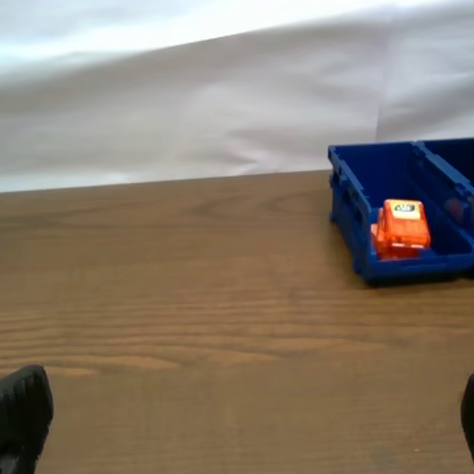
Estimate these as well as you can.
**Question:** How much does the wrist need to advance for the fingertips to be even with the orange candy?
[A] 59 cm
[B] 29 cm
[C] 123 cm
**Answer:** [B]

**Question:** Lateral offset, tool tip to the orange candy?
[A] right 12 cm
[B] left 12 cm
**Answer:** [A]

